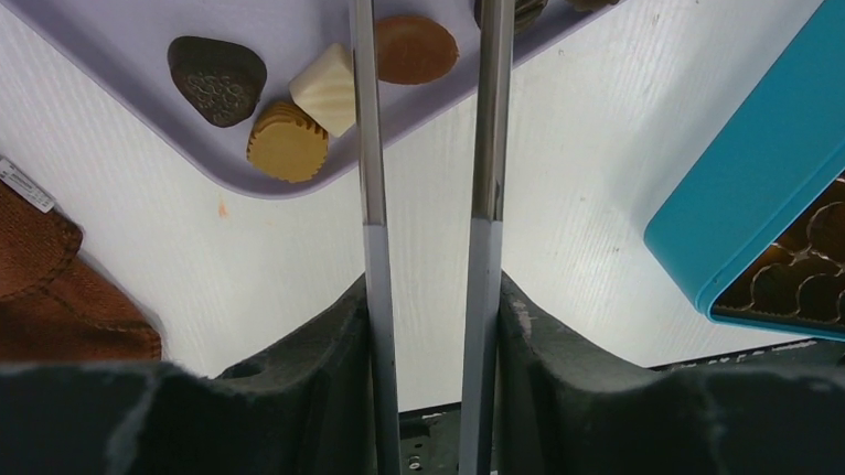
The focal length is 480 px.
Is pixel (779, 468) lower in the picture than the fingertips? Yes.
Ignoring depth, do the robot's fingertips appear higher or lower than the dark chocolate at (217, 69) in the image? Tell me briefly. In the image, the robot's fingertips appear lower than the dark chocolate at (217, 69).
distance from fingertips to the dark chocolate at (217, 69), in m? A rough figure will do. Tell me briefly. 0.10m away.
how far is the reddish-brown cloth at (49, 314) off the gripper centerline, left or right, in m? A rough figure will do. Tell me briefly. Close to 0.18m to the left.
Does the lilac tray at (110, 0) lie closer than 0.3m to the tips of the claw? Yes.
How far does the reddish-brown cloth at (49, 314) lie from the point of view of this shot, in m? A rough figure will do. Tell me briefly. Depth: 0.22m.
